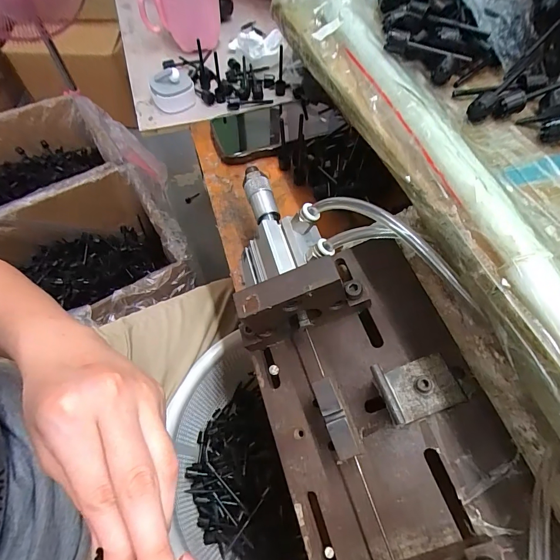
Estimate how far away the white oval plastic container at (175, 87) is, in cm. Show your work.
Opposite edges: (173, 67), (173, 113)
Real size ≈ 6.1 cm
Apparent size = 113 − 67 = 46 px
Focal length ≈ 350 px
Depth = focal length × real size / apparent size = 350 × 6.1 / 46 = 46.4 cm
